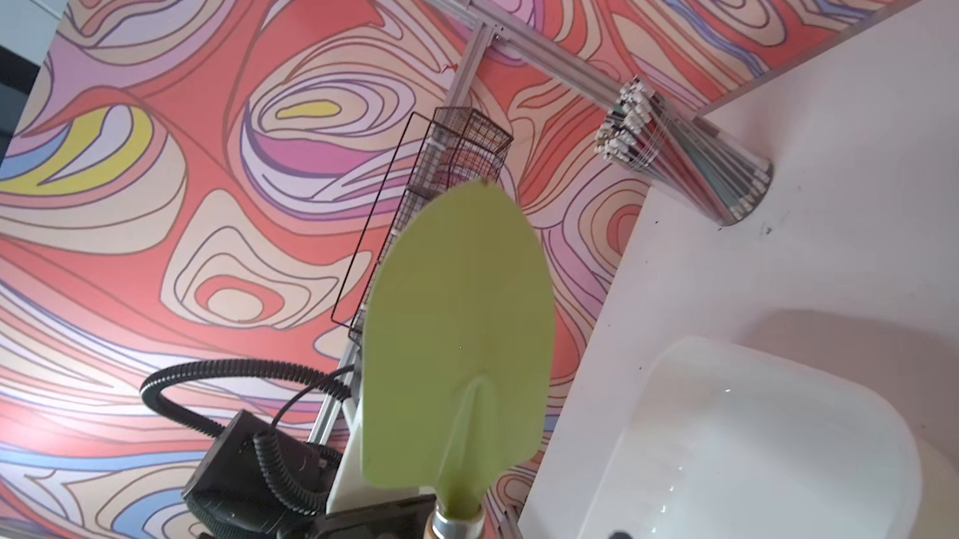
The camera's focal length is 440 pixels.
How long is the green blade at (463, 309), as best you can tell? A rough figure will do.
~10 cm.

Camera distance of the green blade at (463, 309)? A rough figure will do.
~14 cm.

